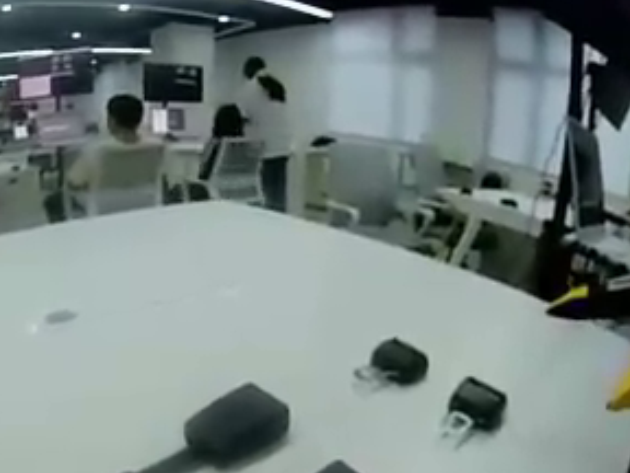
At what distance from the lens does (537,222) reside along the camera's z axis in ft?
6.402

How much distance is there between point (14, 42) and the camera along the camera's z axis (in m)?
4.714

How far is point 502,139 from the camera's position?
4515mm

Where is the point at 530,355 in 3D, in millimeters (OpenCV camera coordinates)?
(282, 133, 534)

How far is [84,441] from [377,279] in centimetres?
53.0

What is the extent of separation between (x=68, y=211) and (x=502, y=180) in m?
3.830

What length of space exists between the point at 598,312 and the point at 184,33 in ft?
21.798

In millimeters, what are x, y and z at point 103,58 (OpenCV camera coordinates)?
(-2682, -2592, 5566)

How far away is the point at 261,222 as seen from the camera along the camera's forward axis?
1037 millimetres

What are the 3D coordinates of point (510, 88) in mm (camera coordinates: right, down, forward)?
(2089, -1604, 4391)

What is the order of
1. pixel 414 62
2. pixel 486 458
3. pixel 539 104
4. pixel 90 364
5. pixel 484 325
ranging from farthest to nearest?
pixel 414 62 → pixel 539 104 → pixel 484 325 → pixel 90 364 → pixel 486 458

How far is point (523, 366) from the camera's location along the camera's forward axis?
501 millimetres

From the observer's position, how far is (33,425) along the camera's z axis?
28.4 cm

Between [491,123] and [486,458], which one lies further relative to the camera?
[491,123]

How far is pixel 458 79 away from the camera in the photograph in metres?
4.736

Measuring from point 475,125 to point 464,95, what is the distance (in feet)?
1.158

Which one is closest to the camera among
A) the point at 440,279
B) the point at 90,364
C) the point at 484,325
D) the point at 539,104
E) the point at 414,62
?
the point at 90,364

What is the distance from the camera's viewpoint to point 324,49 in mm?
5687

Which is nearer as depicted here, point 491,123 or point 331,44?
point 491,123

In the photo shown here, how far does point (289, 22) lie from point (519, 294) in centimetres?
610.8

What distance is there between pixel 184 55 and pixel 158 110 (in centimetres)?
255.4

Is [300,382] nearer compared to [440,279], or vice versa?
[300,382]

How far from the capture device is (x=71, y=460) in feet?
0.853
